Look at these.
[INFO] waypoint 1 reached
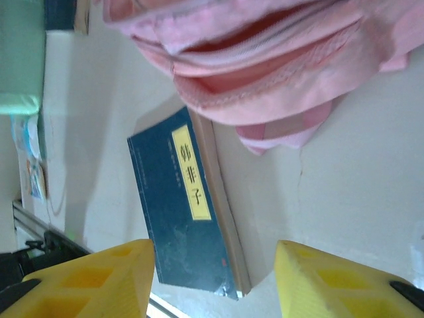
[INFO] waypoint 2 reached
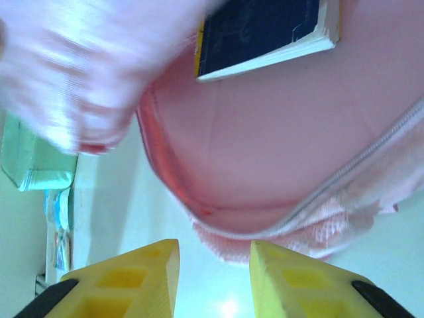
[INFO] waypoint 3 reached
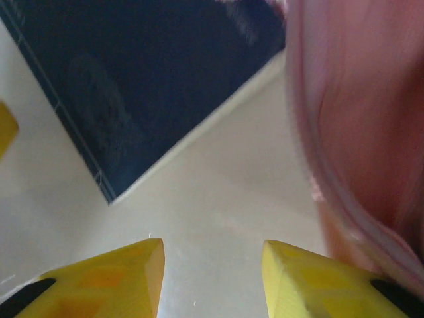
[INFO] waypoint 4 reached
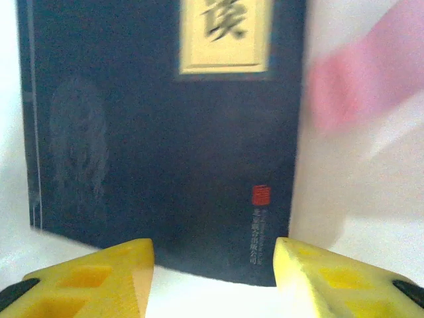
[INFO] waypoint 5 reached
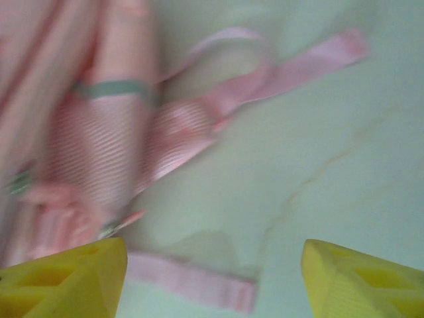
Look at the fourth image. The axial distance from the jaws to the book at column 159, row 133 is 0.026 metres.
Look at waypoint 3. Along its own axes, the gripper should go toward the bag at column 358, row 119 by 0.051 metres right and 0.043 metres up.
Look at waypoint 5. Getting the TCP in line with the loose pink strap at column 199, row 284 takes 0.012 metres left and 0.117 metres down.
